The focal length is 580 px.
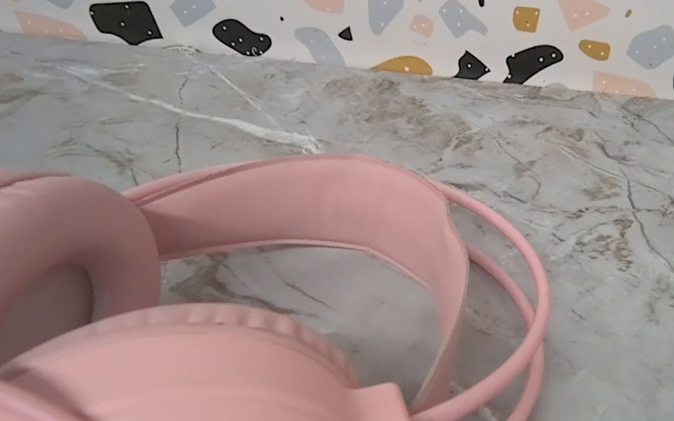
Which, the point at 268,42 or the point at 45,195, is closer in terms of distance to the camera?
the point at 45,195

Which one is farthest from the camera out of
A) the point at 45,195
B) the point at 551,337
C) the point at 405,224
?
the point at 405,224

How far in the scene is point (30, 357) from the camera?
5.83 inches

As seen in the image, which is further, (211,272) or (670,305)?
(211,272)

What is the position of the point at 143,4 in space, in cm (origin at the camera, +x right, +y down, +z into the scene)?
(-15.1, -16.2, 56.2)

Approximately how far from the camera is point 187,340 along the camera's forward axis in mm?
145

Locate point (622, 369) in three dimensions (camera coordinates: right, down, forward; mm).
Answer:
(120, 64, 223)

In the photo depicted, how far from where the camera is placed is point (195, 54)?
0.519m

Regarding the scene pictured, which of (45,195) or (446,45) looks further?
(446,45)

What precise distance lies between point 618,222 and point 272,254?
0.186 metres

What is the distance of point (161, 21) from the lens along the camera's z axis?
1.856 ft

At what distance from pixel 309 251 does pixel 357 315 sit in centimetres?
5.3

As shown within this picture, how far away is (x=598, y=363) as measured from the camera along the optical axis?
8.99 inches

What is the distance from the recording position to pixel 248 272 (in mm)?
303

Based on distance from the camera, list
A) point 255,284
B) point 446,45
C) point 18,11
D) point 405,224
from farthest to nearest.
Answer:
1. point 18,11
2. point 446,45
3. point 255,284
4. point 405,224

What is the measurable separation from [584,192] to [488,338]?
12.8 cm

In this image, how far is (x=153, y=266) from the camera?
9.29 inches

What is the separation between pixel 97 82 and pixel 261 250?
0.772ft

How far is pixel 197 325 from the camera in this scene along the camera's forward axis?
0.150 meters

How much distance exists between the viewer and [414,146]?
0.380 m

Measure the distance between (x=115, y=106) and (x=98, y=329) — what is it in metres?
0.328

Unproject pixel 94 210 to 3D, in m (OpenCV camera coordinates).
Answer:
(-0.070, 0.000, 0.208)

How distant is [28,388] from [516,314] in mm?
184
